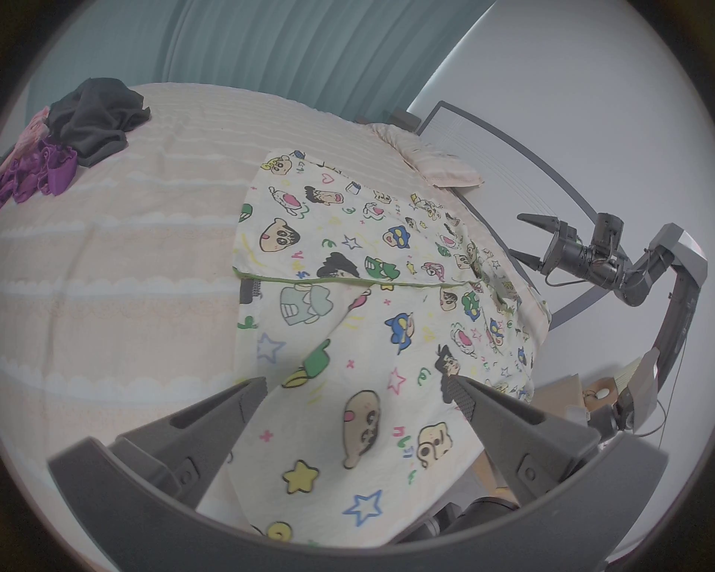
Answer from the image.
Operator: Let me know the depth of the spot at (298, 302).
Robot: 16.2cm
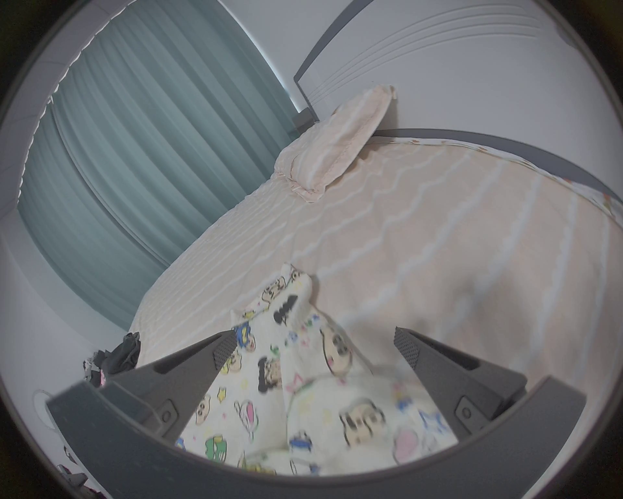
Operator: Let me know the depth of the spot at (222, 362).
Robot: 7.4cm
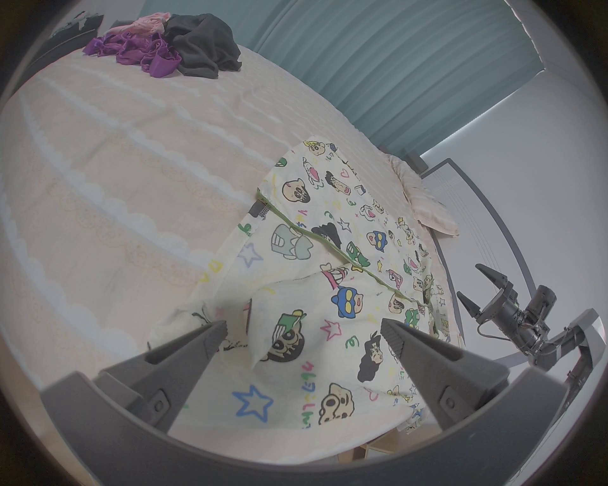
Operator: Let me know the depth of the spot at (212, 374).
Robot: 7.7cm
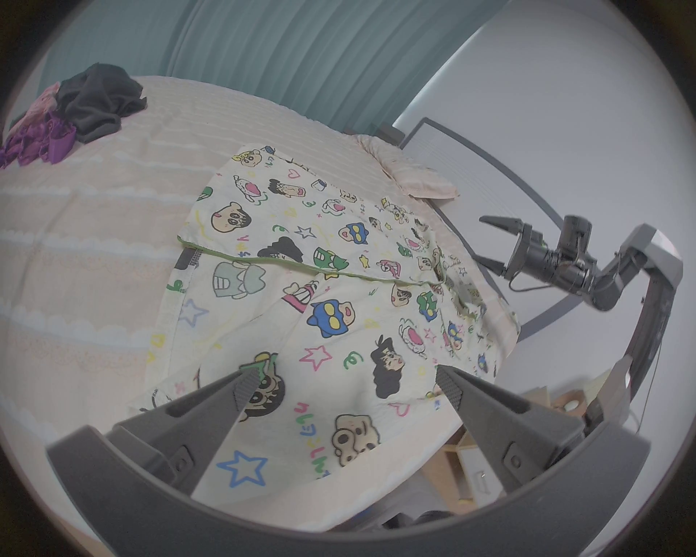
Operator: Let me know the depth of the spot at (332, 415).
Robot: 12.1cm
